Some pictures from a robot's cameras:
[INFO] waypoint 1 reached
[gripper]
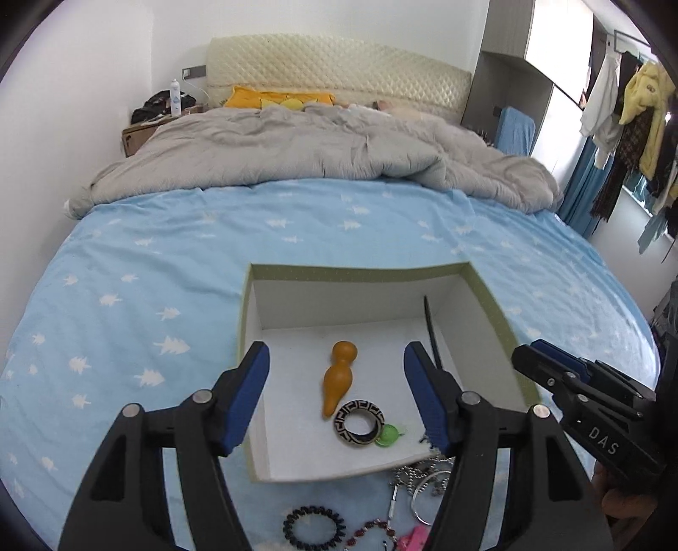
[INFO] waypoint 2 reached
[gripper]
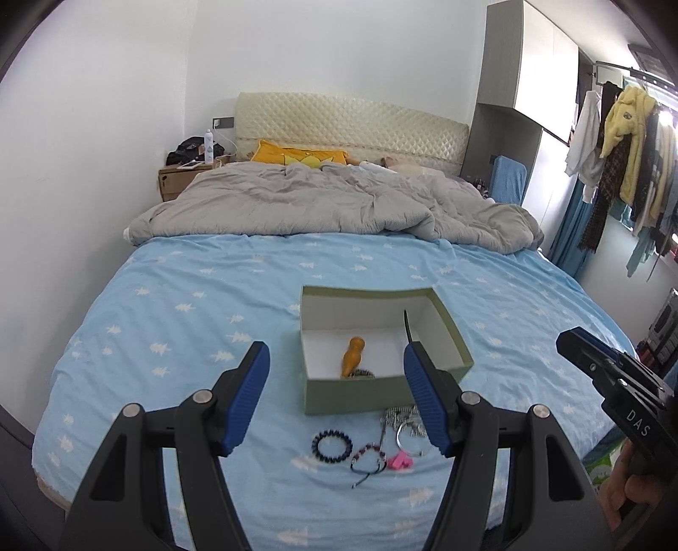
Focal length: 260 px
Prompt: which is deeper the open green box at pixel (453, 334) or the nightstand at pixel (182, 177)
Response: nightstand

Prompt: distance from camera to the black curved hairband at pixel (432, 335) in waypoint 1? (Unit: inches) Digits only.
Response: 11.1

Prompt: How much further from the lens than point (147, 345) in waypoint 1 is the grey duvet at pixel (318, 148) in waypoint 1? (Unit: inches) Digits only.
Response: 13.7

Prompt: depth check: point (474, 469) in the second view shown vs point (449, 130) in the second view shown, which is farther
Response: point (449, 130) in the second view shown

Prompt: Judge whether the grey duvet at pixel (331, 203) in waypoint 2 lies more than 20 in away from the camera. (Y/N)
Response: Y

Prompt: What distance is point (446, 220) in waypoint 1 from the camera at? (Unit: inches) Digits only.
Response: 20.8

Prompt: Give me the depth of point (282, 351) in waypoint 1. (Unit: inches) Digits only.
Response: 11.1

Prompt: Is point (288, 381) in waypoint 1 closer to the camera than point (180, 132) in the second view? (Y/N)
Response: Y

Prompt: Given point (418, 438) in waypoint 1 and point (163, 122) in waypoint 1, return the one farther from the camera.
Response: point (163, 122) in waypoint 1

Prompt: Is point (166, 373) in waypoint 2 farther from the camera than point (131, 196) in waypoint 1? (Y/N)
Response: N

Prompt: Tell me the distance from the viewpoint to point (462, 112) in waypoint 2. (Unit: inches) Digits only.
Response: 62.2

